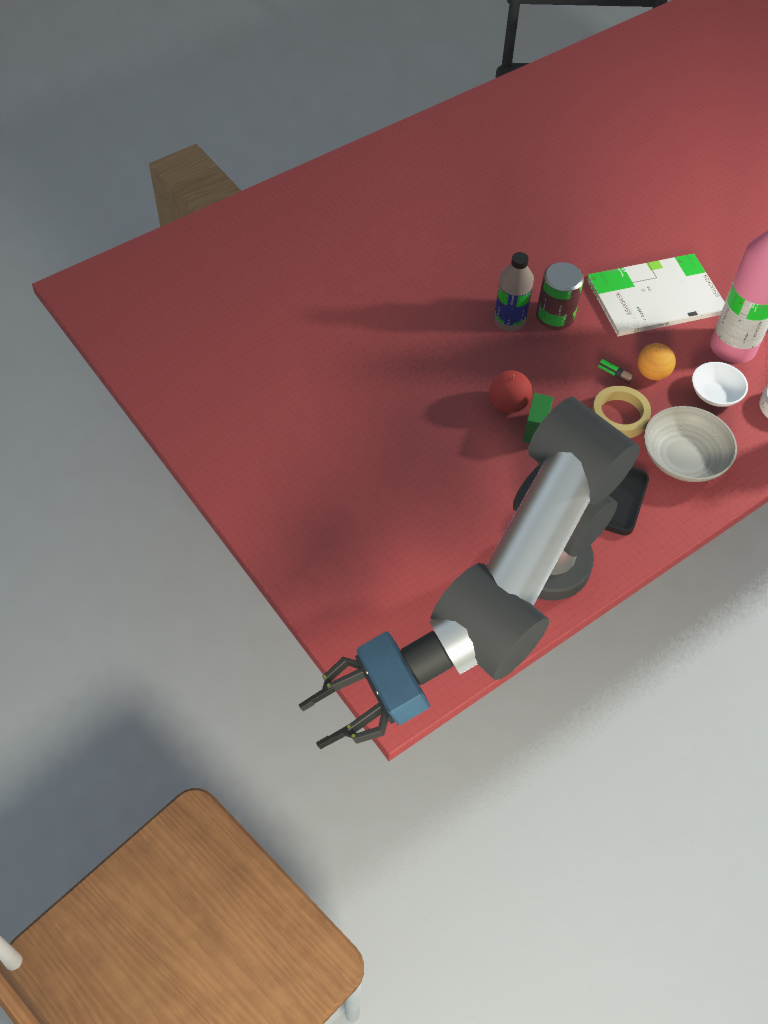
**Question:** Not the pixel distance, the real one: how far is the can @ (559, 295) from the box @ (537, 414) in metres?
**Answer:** 0.26 meters.

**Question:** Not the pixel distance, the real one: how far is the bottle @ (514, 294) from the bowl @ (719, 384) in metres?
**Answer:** 0.41 meters.

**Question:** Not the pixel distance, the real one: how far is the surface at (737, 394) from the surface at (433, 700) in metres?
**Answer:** 0.83 meters.

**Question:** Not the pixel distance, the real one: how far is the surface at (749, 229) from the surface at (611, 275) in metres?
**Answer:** 0.34 meters.

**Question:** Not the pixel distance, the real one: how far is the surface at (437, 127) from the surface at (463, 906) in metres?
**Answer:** 1.66 meters.

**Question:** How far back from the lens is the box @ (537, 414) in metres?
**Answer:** 1.93 meters.

